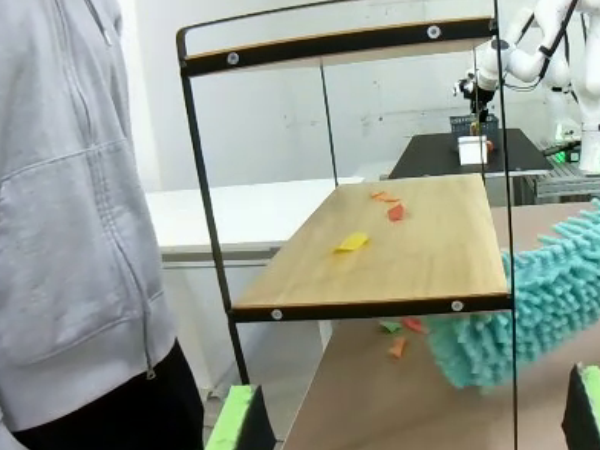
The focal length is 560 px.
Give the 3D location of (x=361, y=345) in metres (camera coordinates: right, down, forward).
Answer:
(0.072, 0.143, 0.646)

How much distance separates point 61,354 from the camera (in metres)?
0.533

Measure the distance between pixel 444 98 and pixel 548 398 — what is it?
3.314 metres

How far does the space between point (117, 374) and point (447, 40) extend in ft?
1.623

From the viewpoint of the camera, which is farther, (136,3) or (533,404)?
(136,3)

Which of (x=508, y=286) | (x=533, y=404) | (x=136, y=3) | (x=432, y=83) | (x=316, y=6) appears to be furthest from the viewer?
(x=432, y=83)

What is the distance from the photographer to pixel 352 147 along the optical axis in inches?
148.24

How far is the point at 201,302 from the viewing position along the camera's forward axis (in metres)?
1.972

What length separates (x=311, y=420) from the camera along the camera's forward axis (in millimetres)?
515

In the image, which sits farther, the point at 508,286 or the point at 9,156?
the point at 9,156

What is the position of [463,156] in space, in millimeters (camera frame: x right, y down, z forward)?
(632, -268, 2086)

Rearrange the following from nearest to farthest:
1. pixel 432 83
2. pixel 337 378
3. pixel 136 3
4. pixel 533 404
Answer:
pixel 533 404 → pixel 337 378 → pixel 136 3 → pixel 432 83

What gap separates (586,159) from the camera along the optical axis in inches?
71.98

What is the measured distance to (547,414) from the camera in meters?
0.449

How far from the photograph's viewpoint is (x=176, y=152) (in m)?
2.151

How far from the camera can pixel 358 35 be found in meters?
0.321

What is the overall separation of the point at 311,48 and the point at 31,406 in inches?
17.46

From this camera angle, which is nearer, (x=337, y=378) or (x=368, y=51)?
(x=368, y=51)

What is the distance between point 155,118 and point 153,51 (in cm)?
26.6

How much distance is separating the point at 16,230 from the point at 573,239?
52.4 cm

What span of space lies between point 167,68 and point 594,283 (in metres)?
1.975

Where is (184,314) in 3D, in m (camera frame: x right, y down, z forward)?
(-0.433, 0.329, 2.017)

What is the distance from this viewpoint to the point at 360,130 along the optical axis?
12.220 ft
